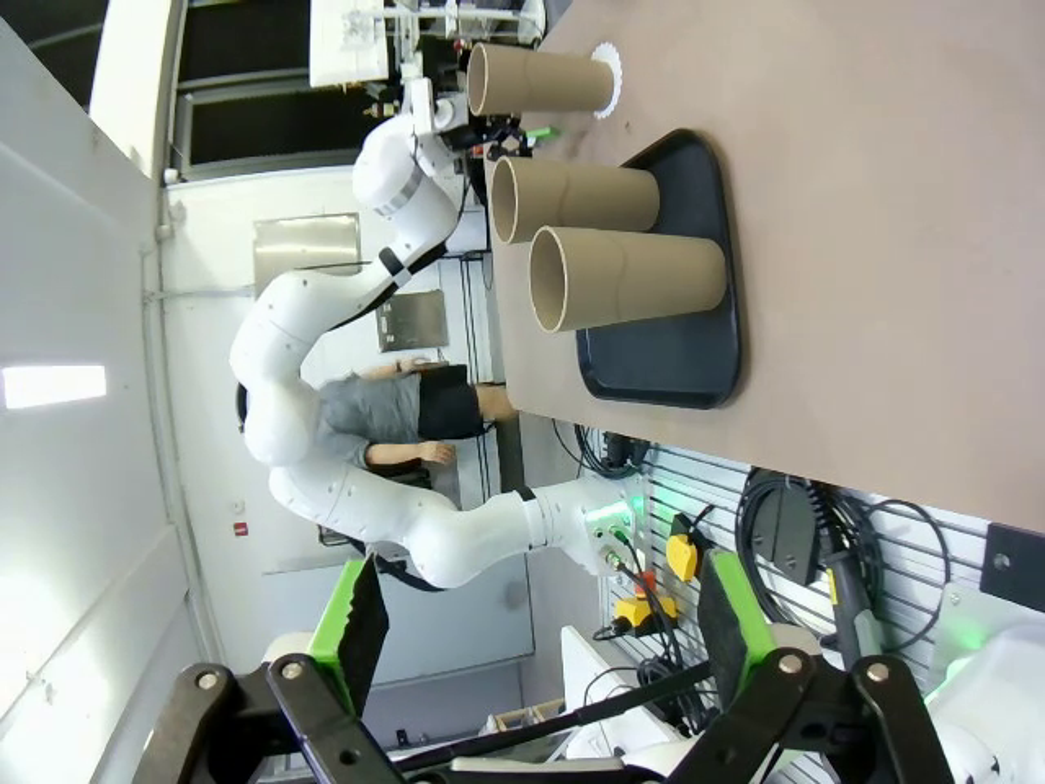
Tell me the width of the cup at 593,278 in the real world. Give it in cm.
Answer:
Maybe 7.2 cm.
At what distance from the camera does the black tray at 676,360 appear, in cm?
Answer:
Somewhere near 58.4 cm.
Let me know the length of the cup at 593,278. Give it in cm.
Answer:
17.0 cm, roughly.
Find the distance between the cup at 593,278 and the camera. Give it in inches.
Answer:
It's 17.2 in away.
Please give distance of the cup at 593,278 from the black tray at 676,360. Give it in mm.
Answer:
187 mm or so.
